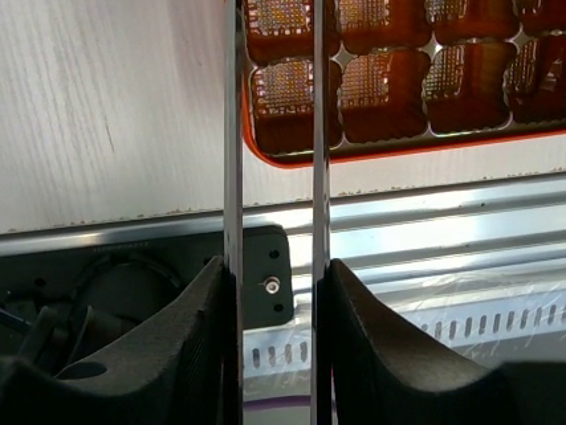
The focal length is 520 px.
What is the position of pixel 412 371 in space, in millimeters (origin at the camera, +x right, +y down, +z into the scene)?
(18, 23, 74)

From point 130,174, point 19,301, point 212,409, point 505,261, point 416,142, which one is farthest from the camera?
point 505,261

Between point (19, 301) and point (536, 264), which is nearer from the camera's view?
point (19, 301)

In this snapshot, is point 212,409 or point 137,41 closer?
point 212,409

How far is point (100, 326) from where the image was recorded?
0.208 meters

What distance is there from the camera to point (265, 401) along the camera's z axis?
0.370 metres

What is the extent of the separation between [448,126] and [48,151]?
21.4cm

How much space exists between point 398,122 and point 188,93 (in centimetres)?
11.3

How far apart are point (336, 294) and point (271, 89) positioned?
17.0 centimetres

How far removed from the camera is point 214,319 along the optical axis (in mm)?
105

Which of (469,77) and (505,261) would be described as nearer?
(469,77)

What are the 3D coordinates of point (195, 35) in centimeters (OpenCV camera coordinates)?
(-4.5, -9.2, 27.0)

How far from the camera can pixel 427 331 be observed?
37.4cm

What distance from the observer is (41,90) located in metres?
0.271

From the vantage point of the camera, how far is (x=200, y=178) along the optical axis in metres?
0.303

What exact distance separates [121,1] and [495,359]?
0.353 meters

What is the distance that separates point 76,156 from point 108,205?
0.109ft

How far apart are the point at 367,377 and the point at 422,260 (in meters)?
0.285

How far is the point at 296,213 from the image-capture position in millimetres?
321

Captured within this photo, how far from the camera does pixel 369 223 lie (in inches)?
13.03

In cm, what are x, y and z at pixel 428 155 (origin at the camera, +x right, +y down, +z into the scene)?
(8.9, -3.5, 31.7)

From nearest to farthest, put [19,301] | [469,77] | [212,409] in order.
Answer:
1. [212,409]
2. [469,77]
3. [19,301]

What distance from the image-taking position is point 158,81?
0.909ft
